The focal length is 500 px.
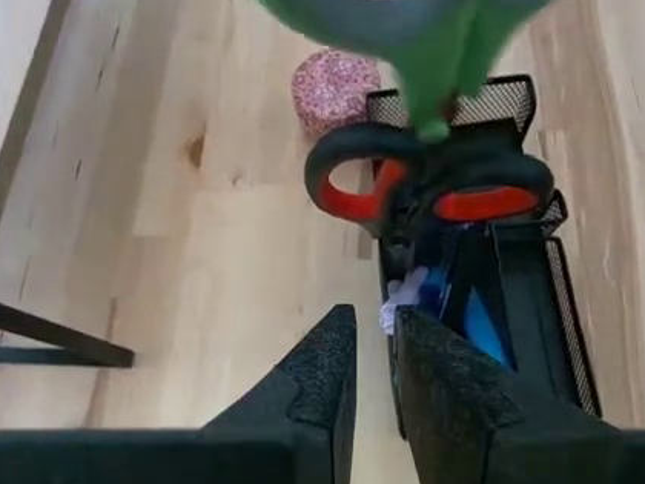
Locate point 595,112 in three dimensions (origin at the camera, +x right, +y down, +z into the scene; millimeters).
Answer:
(196, -93, 351)

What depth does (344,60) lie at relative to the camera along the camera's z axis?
1.153ft

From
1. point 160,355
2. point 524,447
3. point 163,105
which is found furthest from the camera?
point 163,105

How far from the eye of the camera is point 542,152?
34.4 centimetres

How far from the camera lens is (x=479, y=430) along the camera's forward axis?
0.201ft

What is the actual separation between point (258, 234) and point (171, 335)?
90 millimetres

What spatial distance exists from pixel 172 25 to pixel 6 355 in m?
0.295

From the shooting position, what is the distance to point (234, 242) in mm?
351

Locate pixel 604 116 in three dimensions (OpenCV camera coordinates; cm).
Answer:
(20.1, -9.0, 34.8)

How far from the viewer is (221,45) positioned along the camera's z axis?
418mm

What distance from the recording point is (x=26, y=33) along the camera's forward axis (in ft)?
0.816

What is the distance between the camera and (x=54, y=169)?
1.296 feet

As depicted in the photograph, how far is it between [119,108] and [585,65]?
367mm

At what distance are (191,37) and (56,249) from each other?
207 mm

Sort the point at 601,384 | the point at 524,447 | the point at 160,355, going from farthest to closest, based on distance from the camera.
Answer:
the point at 160,355
the point at 601,384
the point at 524,447

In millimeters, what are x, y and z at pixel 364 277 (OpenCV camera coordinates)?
(28, 23, 329)

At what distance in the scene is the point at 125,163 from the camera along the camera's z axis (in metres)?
0.388

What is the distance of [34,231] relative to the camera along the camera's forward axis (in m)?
0.376

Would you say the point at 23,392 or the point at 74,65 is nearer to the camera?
the point at 23,392

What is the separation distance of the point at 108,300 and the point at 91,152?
0.126 meters

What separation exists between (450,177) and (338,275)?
0.605 ft

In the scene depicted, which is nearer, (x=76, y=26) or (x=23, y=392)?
(x=23, y=392)

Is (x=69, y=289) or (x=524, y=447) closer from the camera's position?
(x=524, y=447)
